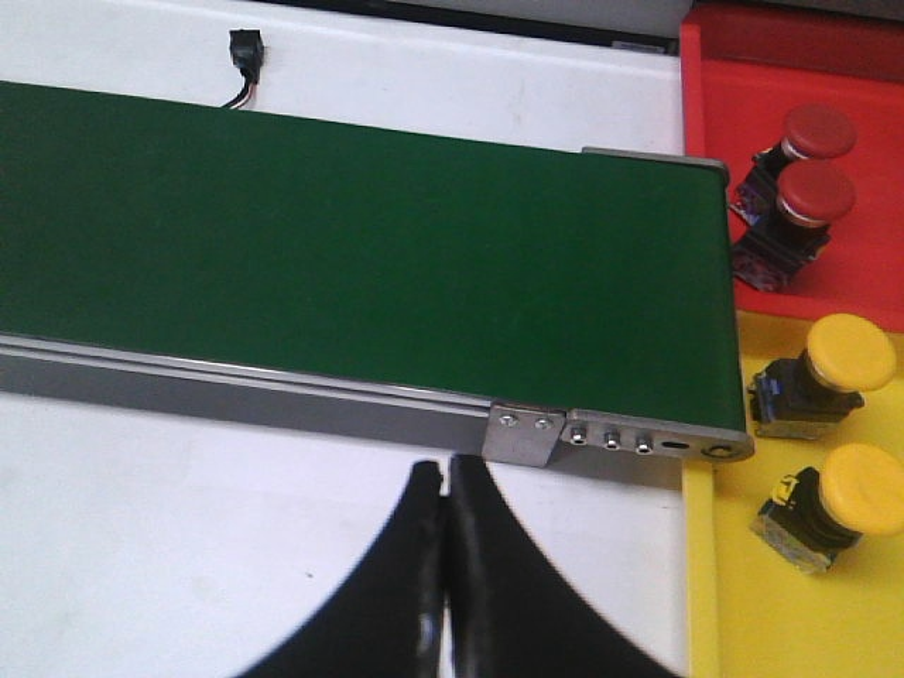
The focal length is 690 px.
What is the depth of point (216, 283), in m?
0.328
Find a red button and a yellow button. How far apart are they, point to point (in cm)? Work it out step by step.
Red button: at (821, 130), depth ≈ 37.5 cm
Yellow button: at (852, 353), depth ≈ 30.9 cm
Offset across the image ≈ 11.8 cm
Depth offset = 37.5 − 30.9 = 6.6 cm
Straight-line distance = √(offset across the image² + depth offset²) = √(11.8² + 6.6²) = 13.5 cm
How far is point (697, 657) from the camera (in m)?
0.294
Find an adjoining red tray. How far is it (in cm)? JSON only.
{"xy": [754, 62], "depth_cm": 51.4}
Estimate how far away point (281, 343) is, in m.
0.313
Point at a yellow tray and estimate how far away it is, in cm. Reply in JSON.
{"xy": [764, 620], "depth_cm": 32.5}
